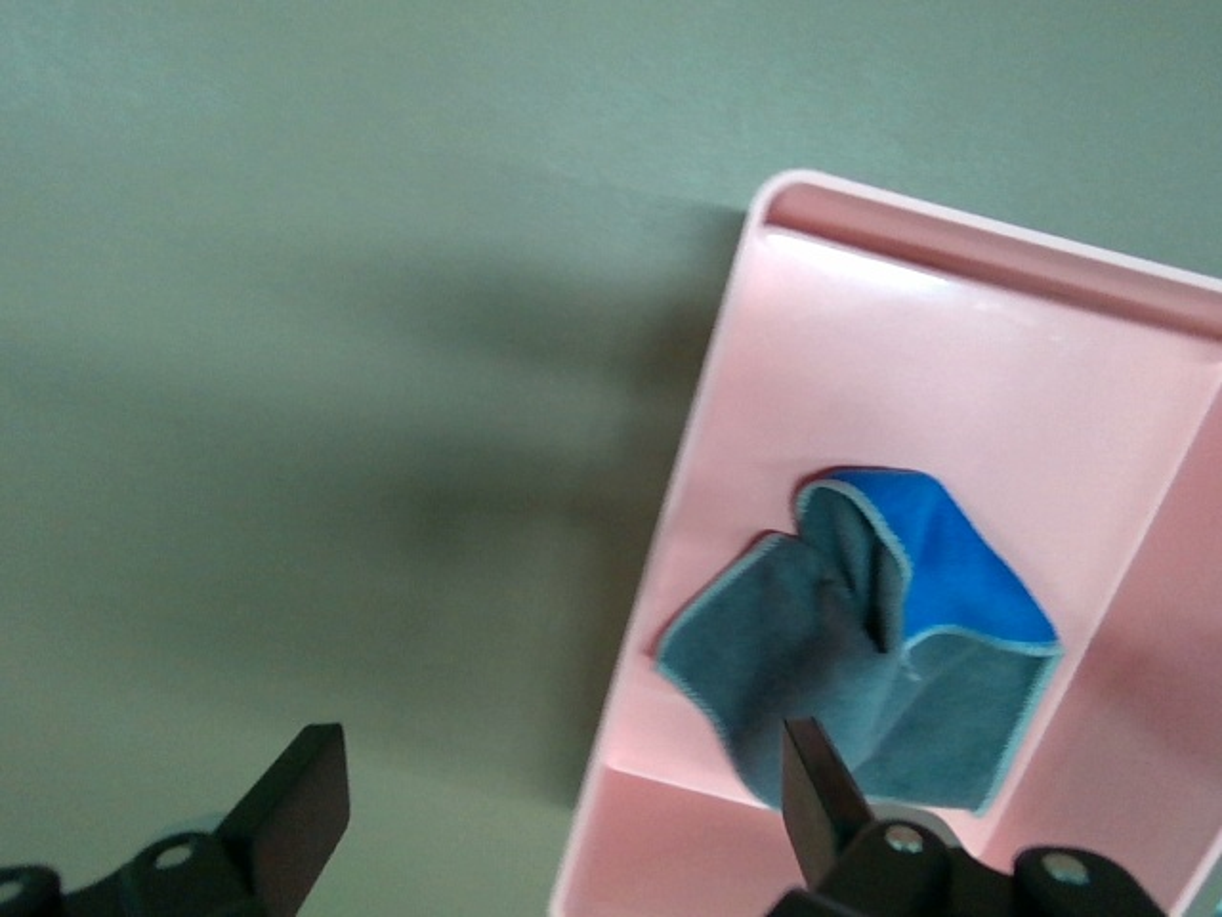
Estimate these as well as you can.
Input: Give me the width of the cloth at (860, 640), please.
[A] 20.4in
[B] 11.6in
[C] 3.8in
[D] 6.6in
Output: D
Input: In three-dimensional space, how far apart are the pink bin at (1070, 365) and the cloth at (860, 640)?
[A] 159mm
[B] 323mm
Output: A
